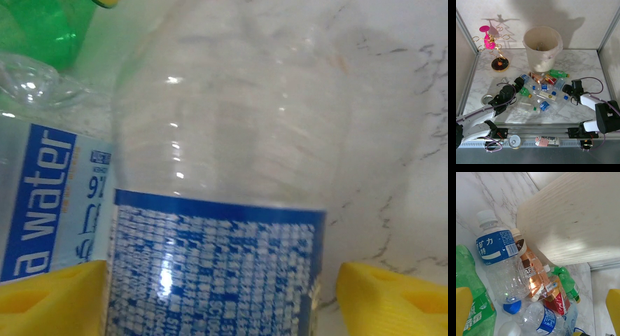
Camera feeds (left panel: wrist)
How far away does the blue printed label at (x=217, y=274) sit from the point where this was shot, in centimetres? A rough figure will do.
6 cm

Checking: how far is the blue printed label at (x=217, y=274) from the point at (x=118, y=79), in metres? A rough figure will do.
0.12 m

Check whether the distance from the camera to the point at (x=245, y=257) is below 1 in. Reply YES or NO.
NO

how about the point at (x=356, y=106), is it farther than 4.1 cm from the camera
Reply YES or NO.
YES

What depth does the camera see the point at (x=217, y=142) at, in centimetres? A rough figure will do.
11 cm

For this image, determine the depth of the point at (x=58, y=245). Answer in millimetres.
101 mm

